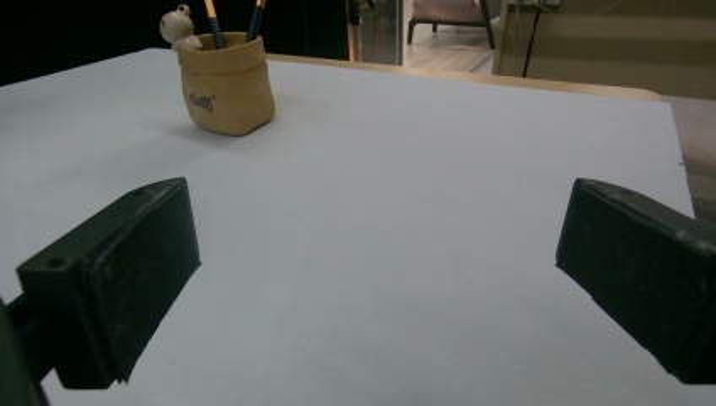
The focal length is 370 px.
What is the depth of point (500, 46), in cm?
145.0
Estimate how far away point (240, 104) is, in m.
0.322
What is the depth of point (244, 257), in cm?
20.7
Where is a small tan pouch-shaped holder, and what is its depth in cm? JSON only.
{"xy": [225, 73], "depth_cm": 30.5}
